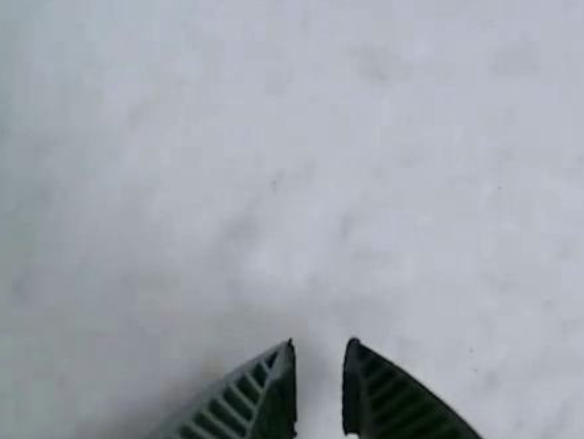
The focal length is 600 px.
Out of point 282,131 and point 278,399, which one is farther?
point 282,131

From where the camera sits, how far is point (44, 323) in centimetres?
13.5

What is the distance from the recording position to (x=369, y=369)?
0.368 ft

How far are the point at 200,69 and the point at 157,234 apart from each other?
4.5 cm

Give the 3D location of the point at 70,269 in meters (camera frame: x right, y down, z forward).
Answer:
(-0.050, 0.011, 0.139)

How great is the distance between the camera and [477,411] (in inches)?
5.32

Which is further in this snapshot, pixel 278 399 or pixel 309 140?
pixel 309 140

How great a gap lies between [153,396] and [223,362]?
0.054 ft

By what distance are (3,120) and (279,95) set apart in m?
0.066

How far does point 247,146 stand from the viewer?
152mm

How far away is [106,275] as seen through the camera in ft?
0.456

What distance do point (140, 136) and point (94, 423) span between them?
0.068 m

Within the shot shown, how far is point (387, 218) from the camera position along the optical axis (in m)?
0.149

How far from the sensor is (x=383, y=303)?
0.142m

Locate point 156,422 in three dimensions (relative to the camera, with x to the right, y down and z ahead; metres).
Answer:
(-0.029, 0.044, 0.130)

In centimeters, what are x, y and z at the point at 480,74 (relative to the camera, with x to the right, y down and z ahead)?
(5.2, -4.0, 16.4)

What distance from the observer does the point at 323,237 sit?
0.146 m

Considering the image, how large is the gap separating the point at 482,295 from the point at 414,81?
6.0 cm

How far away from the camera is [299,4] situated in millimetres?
166

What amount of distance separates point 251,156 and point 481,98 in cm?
6.5
